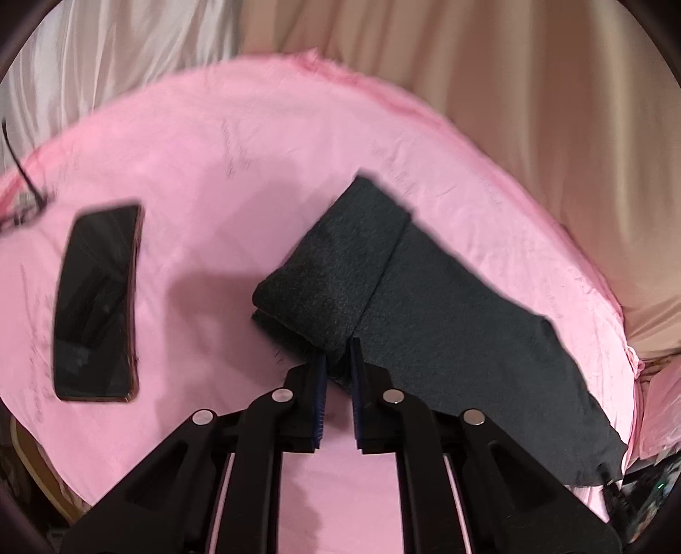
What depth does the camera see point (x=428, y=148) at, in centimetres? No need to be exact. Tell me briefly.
Point (x=428, y=148) lies at roughly 39 centimetres from the camera.
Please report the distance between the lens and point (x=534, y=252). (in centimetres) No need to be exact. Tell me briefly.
Point (x=534, y=252) has a depth from the camera of 36 centimetres.
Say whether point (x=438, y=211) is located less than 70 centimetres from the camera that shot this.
Yep
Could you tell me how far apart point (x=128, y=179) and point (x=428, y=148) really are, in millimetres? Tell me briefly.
As the crow flies, point (x=128, y=179) to point (x=428, y=148) is 429 millimetres.
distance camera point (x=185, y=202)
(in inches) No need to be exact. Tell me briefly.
In camera coordinates, point (x=185, y=202) has a depth of 7 inches.
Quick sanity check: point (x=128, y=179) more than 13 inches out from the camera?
Nope
